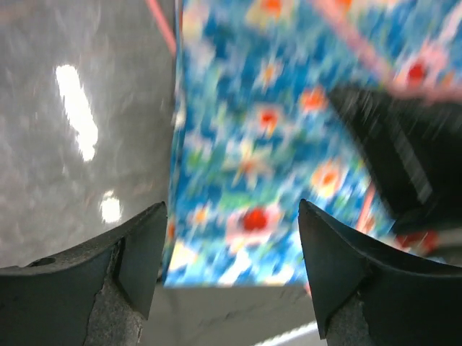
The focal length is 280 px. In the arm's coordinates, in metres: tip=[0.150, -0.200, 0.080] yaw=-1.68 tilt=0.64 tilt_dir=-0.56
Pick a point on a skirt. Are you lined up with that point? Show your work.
Skirt: at (252, 180)
Spot straight below the gripper: (207, 175)
Gap right in the picture ≈ 0.035 m
Gap up in the picture ≈ -0.009 m
Picture right, in the arm's axes = (cos(yaw), sin(yaw)) = (cos(-1.68), sin(-1.68)) = (-0.109, -0.994)
Picture up, in the arm's axes = (-sin(yaw), cos(yaw)) = (0.994, -0.109)
Move = gap right × picture right + gap up × picture up = 0.035 × (-0.109, -0.994) + (-0.009) × (0.994, -0.109) = (-0.013, -0.034) m
Target = tip + move = (0.150, -0.200) + (-0.013, -0.034) = (0.137, -0.234) m
Distance to move = √((-0.013)² + (-0.034)²) = 0.036 m
Lined up (within 0.02 m)? 0.036 ≥ 0.02, so no
